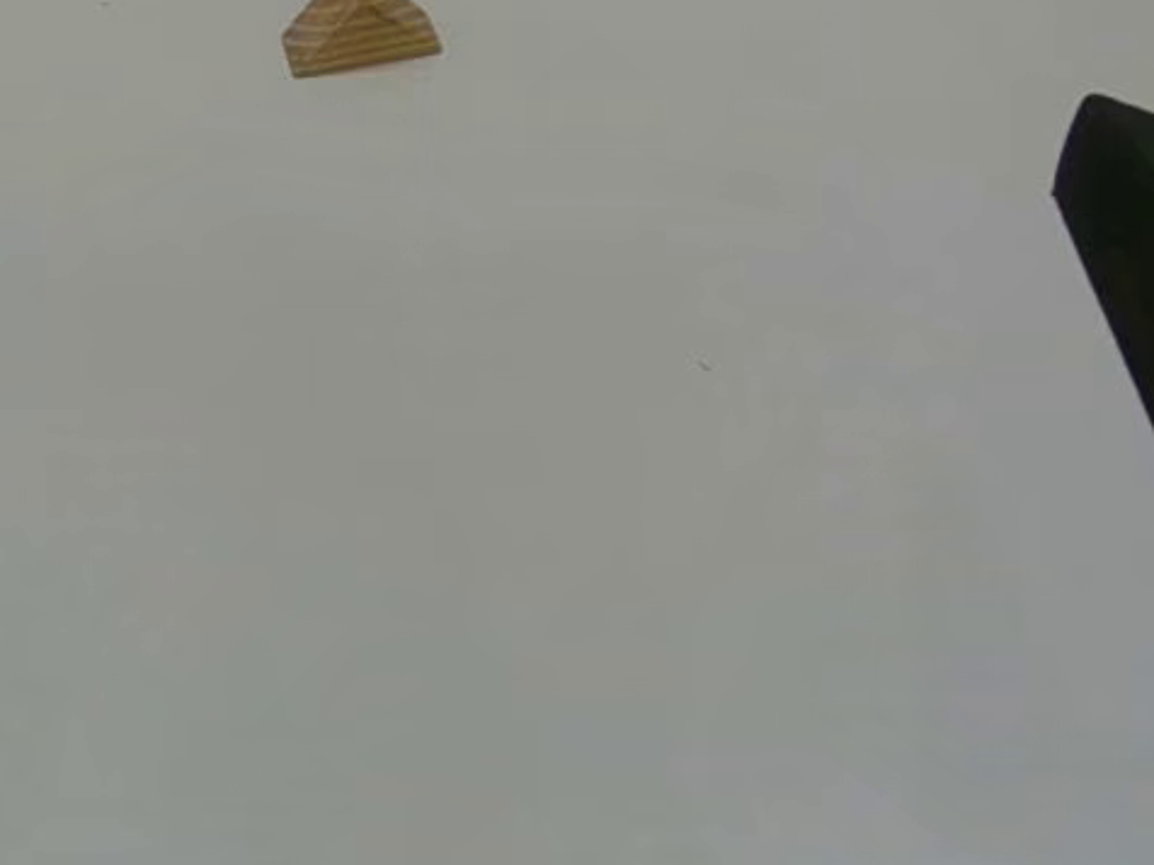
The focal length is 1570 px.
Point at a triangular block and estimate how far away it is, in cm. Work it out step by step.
Pixel: (362, 23)
Endpoints: (290, 27), (416, 5)
Size in the image = √((416 − 290)² + (27 − 5)²) = 128 px
True size ≈ 4.1 cm
Distance from the camera = focal length × true size ÷ size in the image = 1570 × 4.1 ÷ 128 = 50.3 cm
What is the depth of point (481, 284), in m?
0.422
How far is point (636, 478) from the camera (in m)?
0.370
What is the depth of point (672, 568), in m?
0.351
